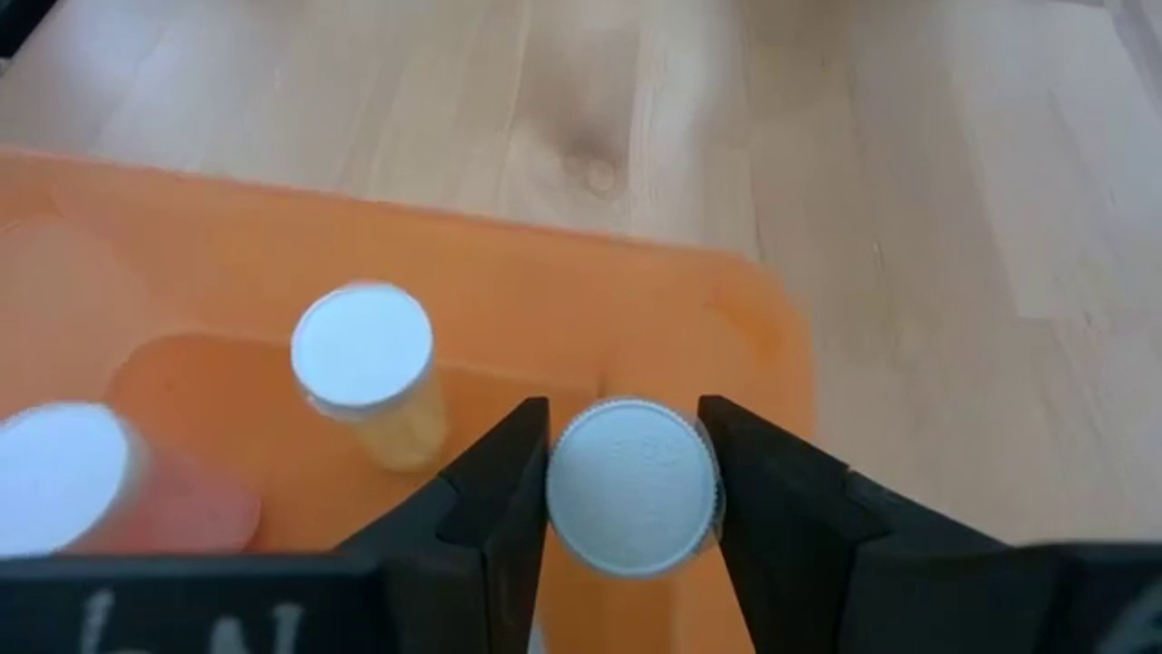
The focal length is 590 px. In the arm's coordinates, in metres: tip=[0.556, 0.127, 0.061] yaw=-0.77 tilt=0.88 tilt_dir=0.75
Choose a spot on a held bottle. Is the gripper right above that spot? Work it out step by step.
Held bottle: at (630, 489)
Spot straight below the gripper: (636, 429)
Offset right in the image ≈ -0.004 m
Offset up in the image ≈ -0.015 m
Image right, in the arm's axes = (cos(yaw), sin(yaw)) = (cos(-0.77), sin(-0.77)) = (0.718, -0.696)
Image up, in the arm's axes = (-sin(yaw), cos(yaw)) = (0.696, 0.718)
Move = offset right * image right + offset up * image up = -0.004 * (0.718, -0.696) + (-0.015) * (0.696, 0.718) = (-0.013, -0.008) m
Target = tip + move = (0.556, 0.127) + (-0.013, -0.008) = (0.543, 0.119) m
Length of the move = sqrt((-0.013)^2 + (-0.008)^2) = 0.015 m
Lined up (within 0.02 m)? 0.015 < 0.02, so yes
